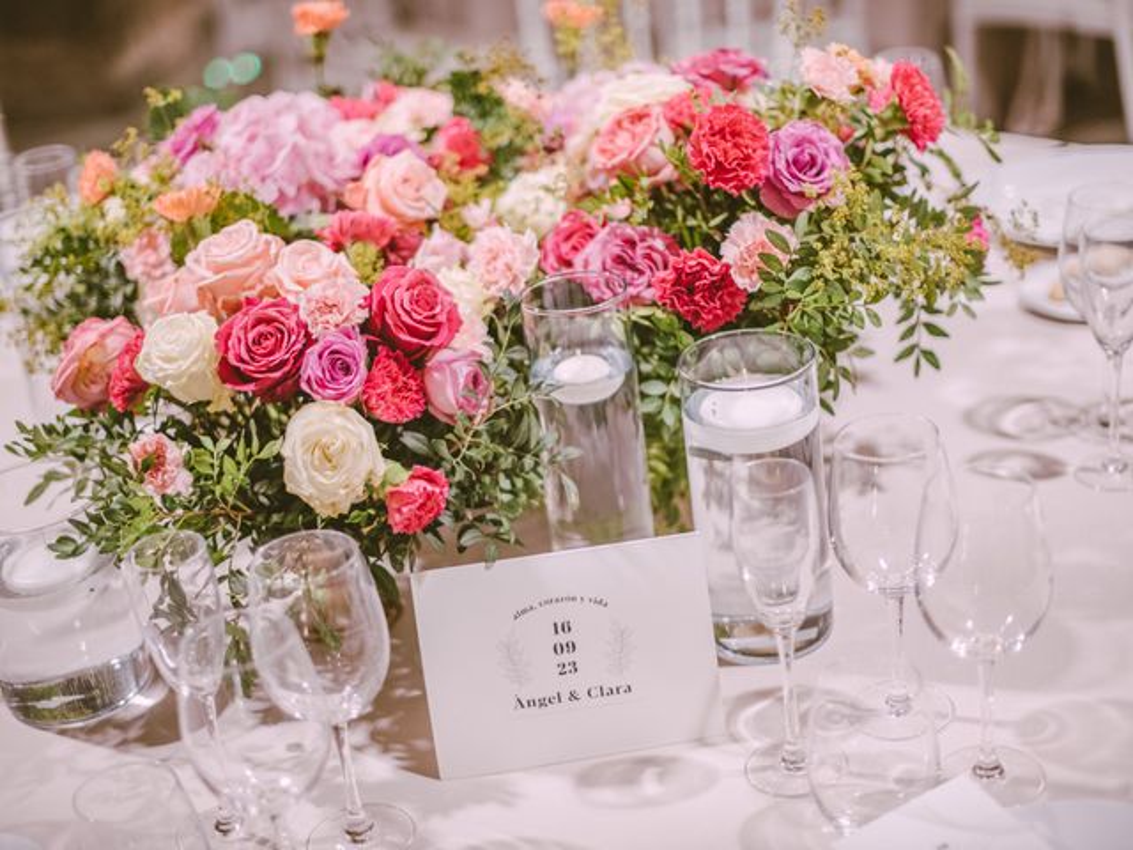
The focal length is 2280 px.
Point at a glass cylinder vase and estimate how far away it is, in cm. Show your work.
Pixel: (749, 427)
Edges: (746, 332), (753, 661)
Size in pixels = √((753 - 746)² + (661 - 332)²) = 329 px
Physical size ≈ 21.1 cm
Depth = focal length × physical size / size in pixels = 2280 × 21.1 / 329 = 146.2 cm
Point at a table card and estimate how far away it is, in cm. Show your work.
Pixel: (567, 656)
Edges: (425, 677), (709, 631)
Size in pixels = √((709 - 425)² + (677 - 631)²) = 288 px
Physical size ≈ 17.6 cm
Depth = focal length × physical size / size in pixels = 2280 × 17.6 / 288 = 139.3 cm
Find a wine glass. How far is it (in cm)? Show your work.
Pixel: (778, 588)
Edges: (774, 457), (785, 794)
Size in pixels = √((785 - 774)² + (794 - 457)²) = 337 px
Physical size ≈ 19.3 cm
Depth = focal length × physical size / size in pixels = 2280 × 19.3 / 337 = 130.6 cm
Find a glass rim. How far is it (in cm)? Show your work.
Pixel: (746, 388)
Edges: (677, 365), (818, 355)
Size in pixels = √((818 - 677)² + (365 - 355)²) = 141 px
Physical size ≈ 9.1 cm
Depth = focal length × physical size / size in pixels = 2280 × 9.1 / 141 = 147.1 cm
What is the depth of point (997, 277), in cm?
193.6
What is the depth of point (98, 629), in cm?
149.8
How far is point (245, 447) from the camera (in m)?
1.416
